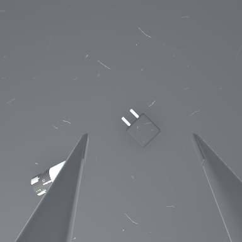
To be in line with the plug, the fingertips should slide 0.028 m right.
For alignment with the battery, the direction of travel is left.
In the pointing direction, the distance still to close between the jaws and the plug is 0.160 m.
